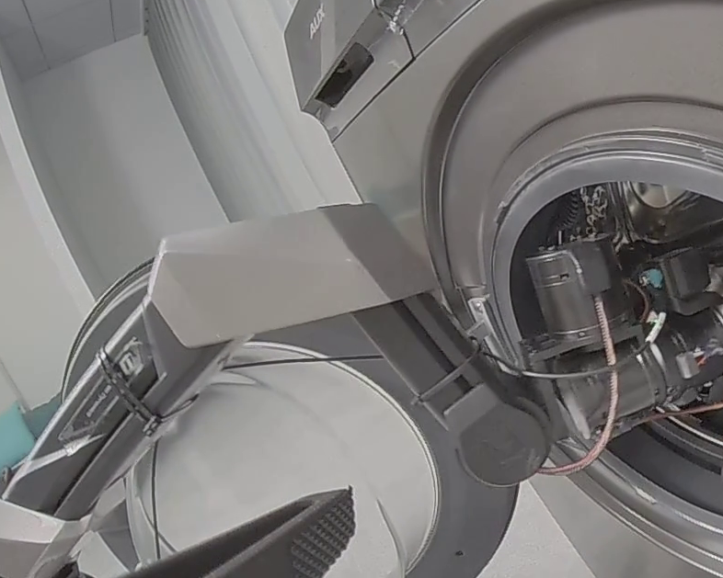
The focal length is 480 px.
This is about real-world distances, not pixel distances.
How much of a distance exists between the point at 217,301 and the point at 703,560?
0.433 m

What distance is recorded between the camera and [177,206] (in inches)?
154.72

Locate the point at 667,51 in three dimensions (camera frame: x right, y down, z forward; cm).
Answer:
(11.1, -9.5, 14.5)

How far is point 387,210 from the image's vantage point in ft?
1.458

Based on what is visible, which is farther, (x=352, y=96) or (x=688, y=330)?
(x=352, y=96)

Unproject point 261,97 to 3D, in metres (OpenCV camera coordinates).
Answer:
(-0.463, -0.796, 2.061)

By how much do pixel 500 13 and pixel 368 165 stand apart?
0.233 meters

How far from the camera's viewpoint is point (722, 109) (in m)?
0.139

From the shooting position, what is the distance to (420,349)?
0.918ft

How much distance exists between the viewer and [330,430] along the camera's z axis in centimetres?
43.4

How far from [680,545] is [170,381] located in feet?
1.391

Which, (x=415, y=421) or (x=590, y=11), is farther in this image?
(x=415, y=421)

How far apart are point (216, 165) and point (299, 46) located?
3.336 meters

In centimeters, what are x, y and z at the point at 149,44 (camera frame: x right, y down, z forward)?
(-193.1, -196.1, 391.5)

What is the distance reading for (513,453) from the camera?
28.3cm

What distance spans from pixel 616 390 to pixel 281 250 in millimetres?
206

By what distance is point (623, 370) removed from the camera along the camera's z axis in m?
0.247

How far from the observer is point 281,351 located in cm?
42.1

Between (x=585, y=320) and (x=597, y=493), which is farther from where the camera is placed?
(x=597, y=493)

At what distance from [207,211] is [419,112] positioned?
3923mm

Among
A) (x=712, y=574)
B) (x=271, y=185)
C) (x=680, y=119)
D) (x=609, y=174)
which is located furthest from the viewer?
(x=271, y=185)

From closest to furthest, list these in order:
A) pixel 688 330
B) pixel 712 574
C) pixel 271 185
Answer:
pixel 688 330, pixel 712 574, pixel 271 185

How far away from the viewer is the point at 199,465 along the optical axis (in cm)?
44.6
